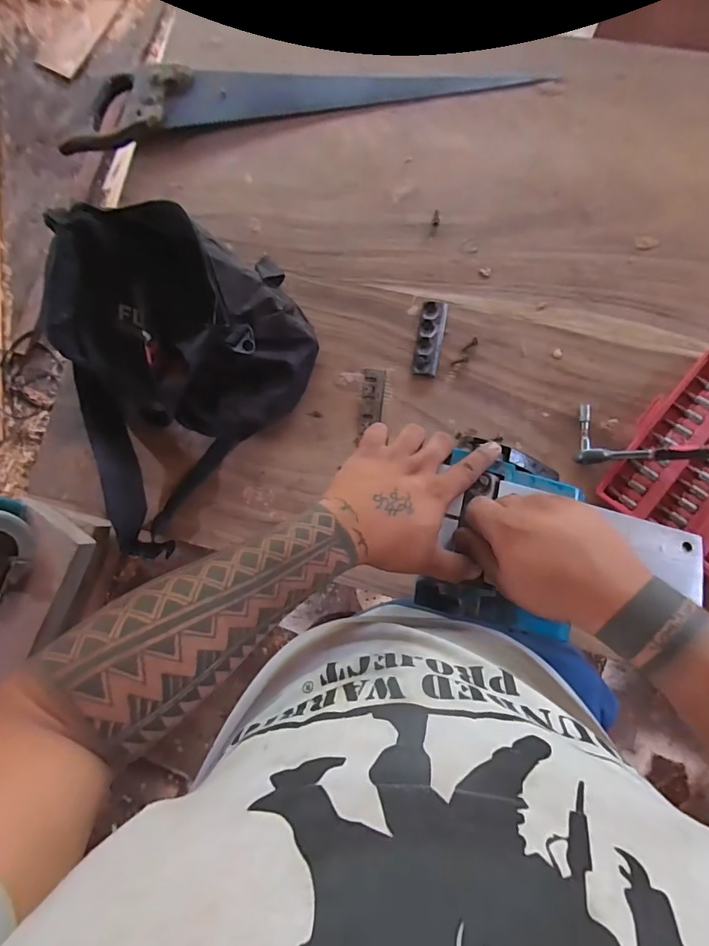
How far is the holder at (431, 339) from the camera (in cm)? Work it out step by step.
Edges: (436, 301), (422, 377)
Physical size ≈ 10.6 cm
Apparent size = √((436 − 422)² + (377 − 301)²) = 77 px
Focal length ≈ 450 px
Depth = focal length × physical size / apparent size = 450 × 10.6 / 77 = 61.9 cm
